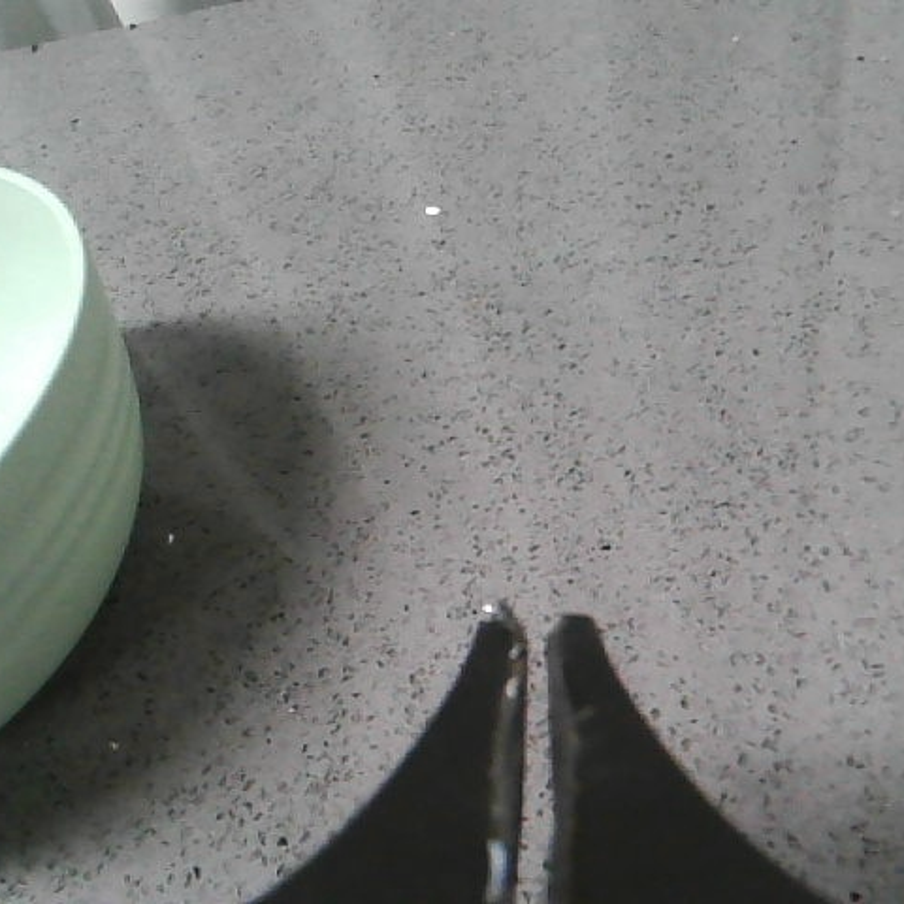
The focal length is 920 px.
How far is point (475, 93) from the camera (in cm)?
43.3
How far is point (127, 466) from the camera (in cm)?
23.3
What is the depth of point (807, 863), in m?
0.193
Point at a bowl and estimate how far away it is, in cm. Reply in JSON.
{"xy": [42, 575], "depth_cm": 19.8}
